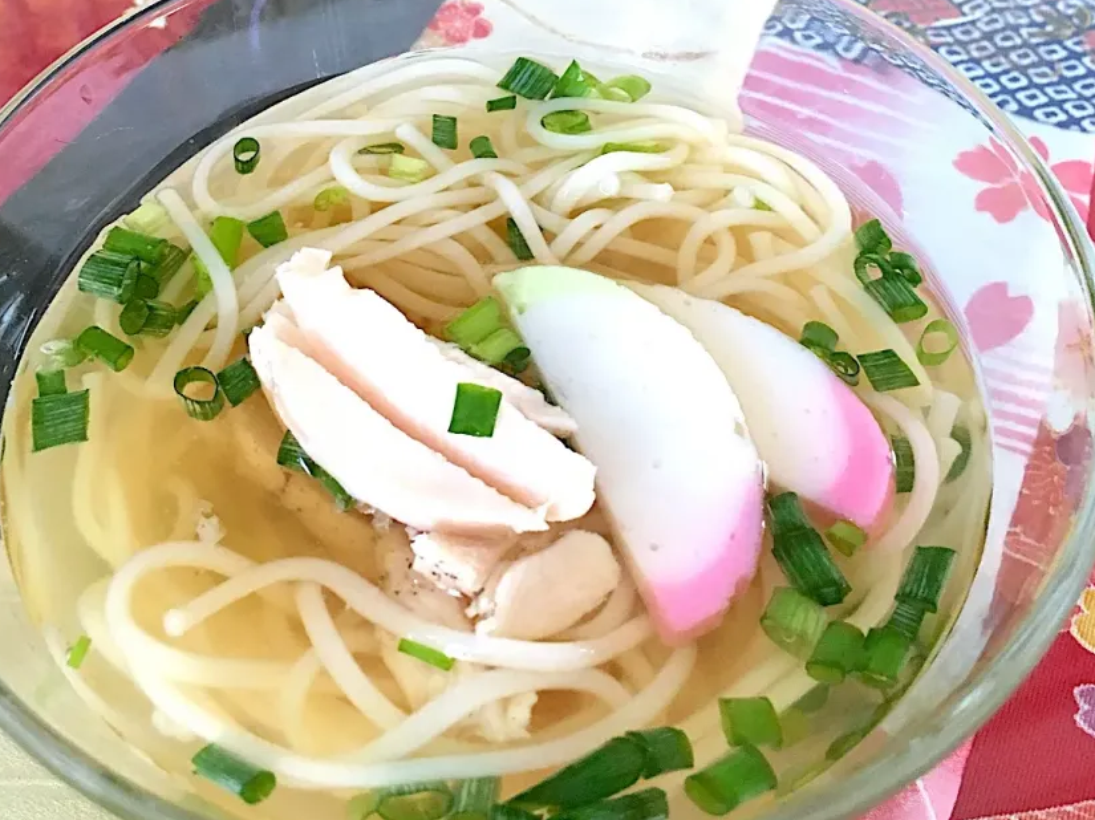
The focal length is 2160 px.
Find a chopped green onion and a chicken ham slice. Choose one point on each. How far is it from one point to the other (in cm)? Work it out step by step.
Chopped green onion: pixel (588, 776), depth ≈ 28.3 cm
Chicken ham slice: pixel (429, 390), depth ≈ 31.5 cm
Gap across the image ≈ 5.1 cm
Depth gap = 31.5 - 28.3 = 3.2 cm
Distance = √(gap across the image² + depth gap²) = √(5.1² + 3.2²) = 6.0 cm
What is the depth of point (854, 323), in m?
0.35
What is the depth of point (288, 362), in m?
0.32
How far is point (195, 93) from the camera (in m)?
0.38
